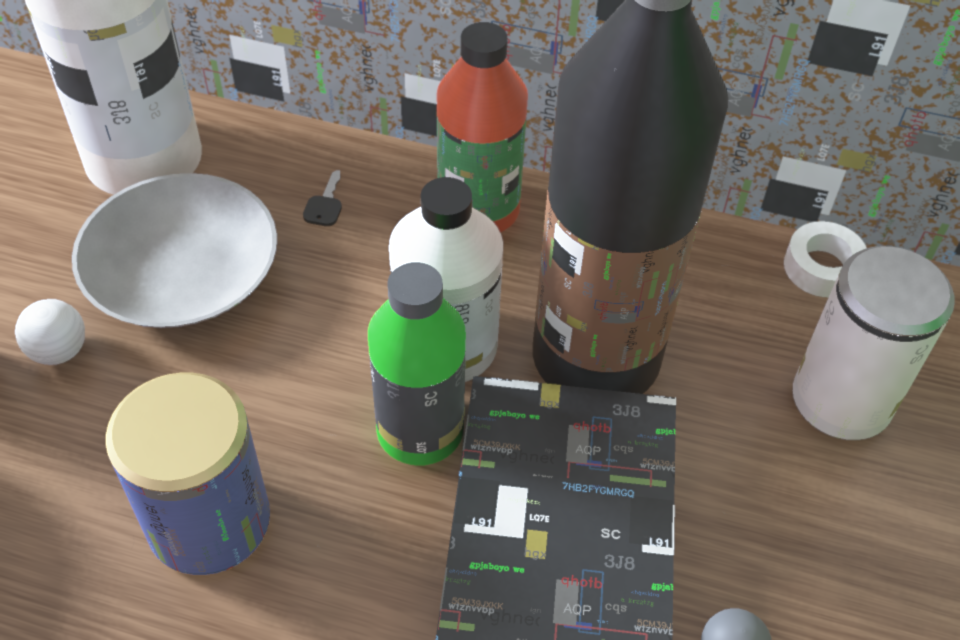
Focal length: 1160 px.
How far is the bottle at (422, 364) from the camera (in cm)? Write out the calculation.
Physical span ≈ 5.4 cm
Opposite edges: (370, 364), (464, 364)
Span in the image = 464 - 370 = 94 px
Depth = focal length * physical span / span in the image = 1160 * 5.4 / 94 = 66.6 cm
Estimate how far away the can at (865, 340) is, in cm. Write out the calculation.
Physical span ≈ 6.4 cm
Opposite edges: (820, 318), (920, 368)
Span in the image = sqrt((920 - 820)^2 + (368 - 318)^2) = 112 px
Depth = focal length * physical span / span in the image = 1160 * 6.4 / 112 = 66.3 cm
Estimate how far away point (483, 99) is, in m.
0.752
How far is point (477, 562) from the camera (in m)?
0.659
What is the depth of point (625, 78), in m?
0.563
